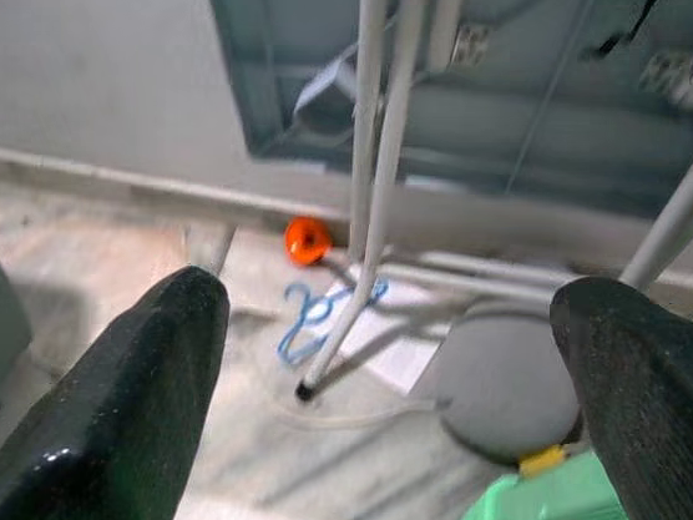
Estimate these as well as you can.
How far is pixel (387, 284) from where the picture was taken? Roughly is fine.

0.98 m

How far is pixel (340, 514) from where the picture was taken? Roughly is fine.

0.76 m

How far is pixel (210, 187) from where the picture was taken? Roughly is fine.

1.01 m

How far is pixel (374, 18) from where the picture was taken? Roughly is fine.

0.47 m

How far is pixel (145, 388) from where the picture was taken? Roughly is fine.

0.06 m

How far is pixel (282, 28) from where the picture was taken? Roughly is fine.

0.58 m

